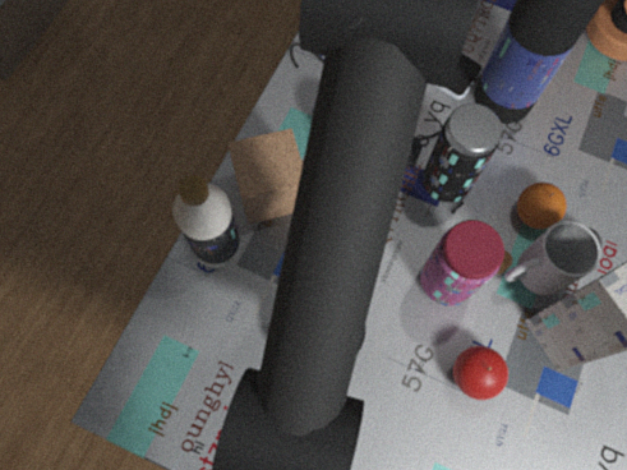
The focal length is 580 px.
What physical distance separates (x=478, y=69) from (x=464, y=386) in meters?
0.471

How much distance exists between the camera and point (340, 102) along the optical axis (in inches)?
13.44

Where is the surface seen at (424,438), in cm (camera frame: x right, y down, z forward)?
(13.3, 24.5, 69.0)

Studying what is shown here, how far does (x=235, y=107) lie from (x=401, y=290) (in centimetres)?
124.6

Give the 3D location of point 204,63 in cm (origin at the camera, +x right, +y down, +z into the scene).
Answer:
(-34.9, -55.3, 190.4)

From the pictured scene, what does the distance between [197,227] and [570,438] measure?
510mm

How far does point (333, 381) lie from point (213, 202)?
30.0 centimetres

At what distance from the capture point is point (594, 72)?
87.6 centimetres

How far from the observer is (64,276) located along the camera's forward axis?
5.422 feet

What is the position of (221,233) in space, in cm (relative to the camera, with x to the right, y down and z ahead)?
(-10.4, -0.2, 66.4)

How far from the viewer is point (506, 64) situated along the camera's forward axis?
2.433ft

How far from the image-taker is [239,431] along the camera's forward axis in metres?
0.398

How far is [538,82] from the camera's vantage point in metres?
0.747

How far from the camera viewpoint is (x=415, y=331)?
0.735 m

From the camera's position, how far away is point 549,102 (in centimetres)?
85.6

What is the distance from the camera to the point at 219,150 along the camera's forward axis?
5.895 ft

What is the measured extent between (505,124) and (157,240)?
1.133 meters

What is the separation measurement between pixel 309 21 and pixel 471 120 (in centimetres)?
39.0
